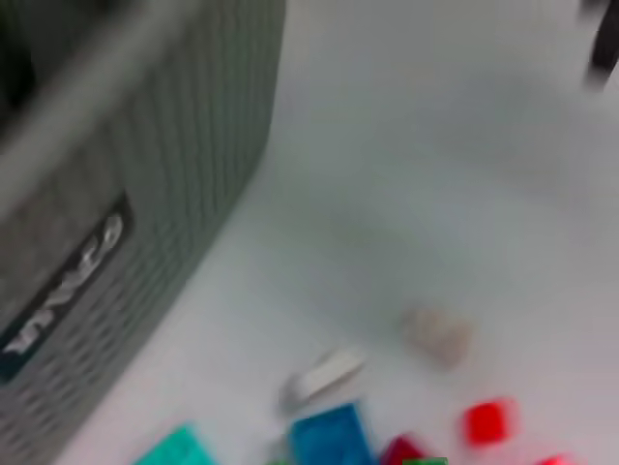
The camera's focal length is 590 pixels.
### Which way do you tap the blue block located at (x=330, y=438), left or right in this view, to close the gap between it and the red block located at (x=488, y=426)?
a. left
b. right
b. right

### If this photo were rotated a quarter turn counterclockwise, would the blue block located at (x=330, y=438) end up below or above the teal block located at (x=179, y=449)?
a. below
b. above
b. above

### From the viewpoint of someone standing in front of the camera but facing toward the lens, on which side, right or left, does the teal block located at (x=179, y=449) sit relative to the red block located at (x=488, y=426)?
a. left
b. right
b. right

